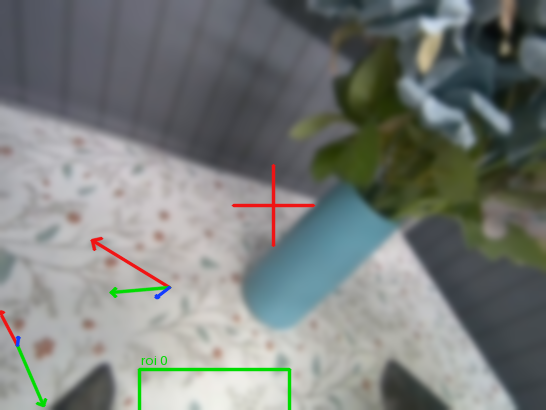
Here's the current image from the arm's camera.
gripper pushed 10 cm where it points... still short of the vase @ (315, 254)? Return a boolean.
true
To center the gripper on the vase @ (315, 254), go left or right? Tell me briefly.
Right for the vase @ (315, 254).
